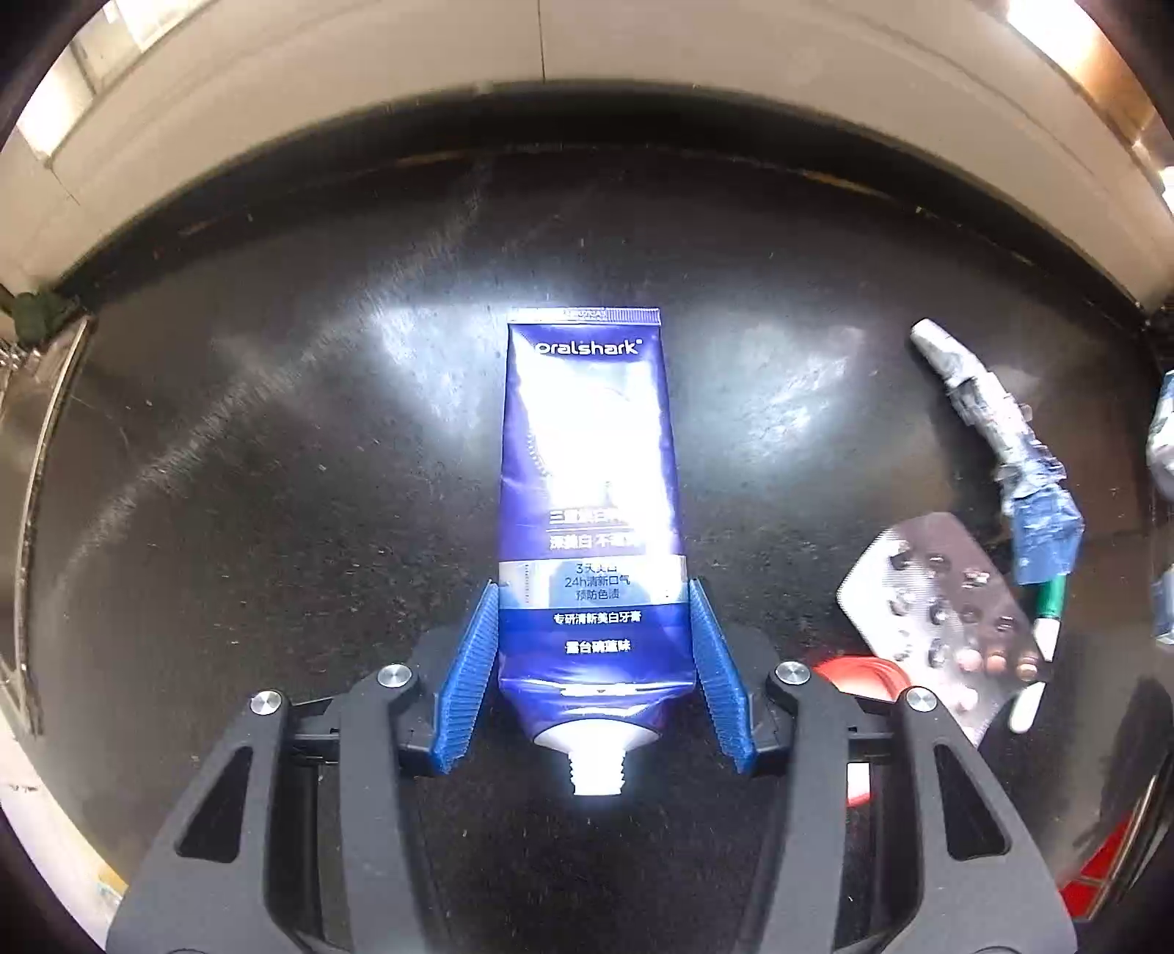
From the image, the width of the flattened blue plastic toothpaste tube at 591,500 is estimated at 2.0 in.
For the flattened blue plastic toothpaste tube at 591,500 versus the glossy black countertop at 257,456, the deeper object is the glossy black countertop.
